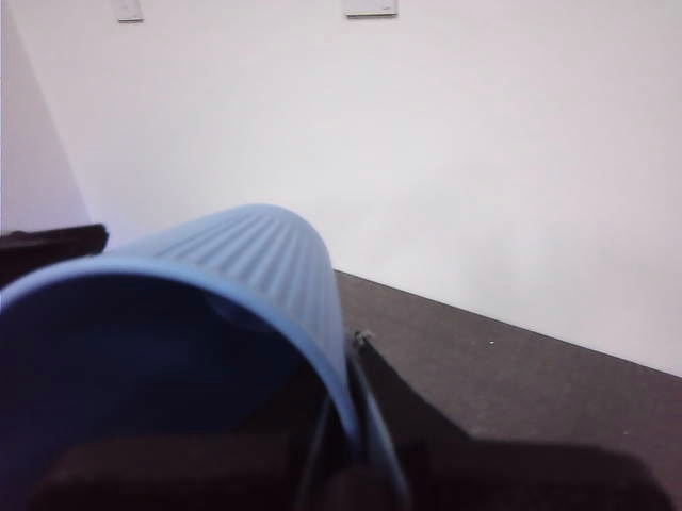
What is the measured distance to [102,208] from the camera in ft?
4.402

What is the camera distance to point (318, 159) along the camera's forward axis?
0.823m

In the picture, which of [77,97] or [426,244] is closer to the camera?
[426,244]

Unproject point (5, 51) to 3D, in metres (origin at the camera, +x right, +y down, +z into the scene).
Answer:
(-0.704, -0.415, 0.979)

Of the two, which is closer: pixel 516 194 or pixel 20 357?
pixel 20 357

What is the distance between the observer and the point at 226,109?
869mm

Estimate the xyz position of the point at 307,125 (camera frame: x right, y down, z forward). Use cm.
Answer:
(-6.9, -21.4, 79.5)

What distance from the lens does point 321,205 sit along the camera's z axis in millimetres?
881

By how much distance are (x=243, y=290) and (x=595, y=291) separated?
690 millimetres

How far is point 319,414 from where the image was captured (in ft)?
0.290

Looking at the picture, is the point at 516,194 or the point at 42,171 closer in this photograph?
the point at 516,194

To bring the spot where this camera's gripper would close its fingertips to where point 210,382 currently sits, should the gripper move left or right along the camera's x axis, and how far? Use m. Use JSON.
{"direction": "left", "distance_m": 0.049}

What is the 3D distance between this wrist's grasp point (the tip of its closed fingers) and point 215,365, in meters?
0.067

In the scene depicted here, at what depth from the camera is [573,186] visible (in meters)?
0.618

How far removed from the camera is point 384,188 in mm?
785

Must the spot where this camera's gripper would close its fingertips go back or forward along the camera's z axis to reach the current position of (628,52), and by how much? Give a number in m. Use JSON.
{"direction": "forward", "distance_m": 0.376}

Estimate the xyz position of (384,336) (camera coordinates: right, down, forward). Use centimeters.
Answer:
(5.7, 13.6, 78.4)

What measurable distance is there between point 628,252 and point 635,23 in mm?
277

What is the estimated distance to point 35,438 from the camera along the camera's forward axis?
0.120 meters

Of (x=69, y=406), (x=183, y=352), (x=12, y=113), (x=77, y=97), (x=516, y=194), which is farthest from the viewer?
(x=77, y=97)

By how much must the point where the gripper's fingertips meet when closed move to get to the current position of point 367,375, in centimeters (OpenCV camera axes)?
(0.4, 0.1, -2.9)

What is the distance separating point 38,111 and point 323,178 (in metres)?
0.680

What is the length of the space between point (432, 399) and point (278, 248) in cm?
59.0

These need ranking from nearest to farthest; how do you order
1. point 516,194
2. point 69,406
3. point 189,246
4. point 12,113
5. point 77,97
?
point 189,246 < point 69,406 < point 516,194 < point 12,113 < point 77,97

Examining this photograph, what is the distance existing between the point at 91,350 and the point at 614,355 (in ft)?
2.451

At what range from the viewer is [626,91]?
530 mm

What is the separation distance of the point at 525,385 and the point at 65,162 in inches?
41.79
